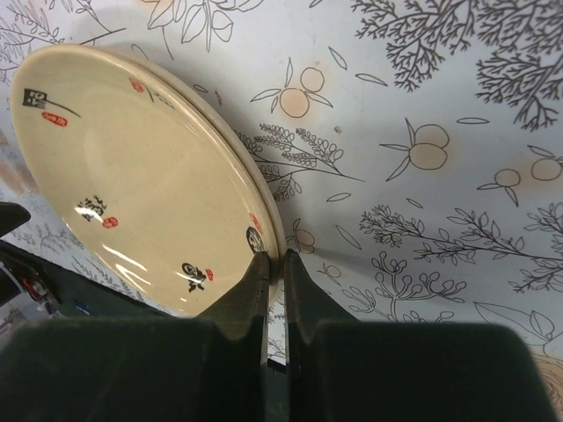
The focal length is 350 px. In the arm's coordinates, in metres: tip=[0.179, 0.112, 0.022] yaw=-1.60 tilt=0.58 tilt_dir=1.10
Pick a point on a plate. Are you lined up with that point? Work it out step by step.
Plate: pixel (132, 167)
Going straight down, the gripper lands at: (294, 241)
Offset right in the image: about -0.094 m
Offset up in the image: about 0.016 m
Image right, in the arm's axes = (cos(yaw), sin(yaw)) = (cos(-1.60), sin(-1.60)) = (-0.029, -1.000)
Image up, in the arm's axes = (-sin(yaw), cos(yaw)) = (1.000, -0.029)
Move = offset right * image right + offset up * image up = -0.094 * (-0.029, -1.000) + 0.016 * (1.000, -0.029) = (0.019, 0.094) m
Goal = tip + move = (0.179, 0.112) + (0.019, 0.094) = (0.198, 0.206) m
Length of the move = sqrt(0.019^2 + 0.094^2) = 0.096 m
Lined up (within 0.02 m)? 0.096 >= 0.02, so no
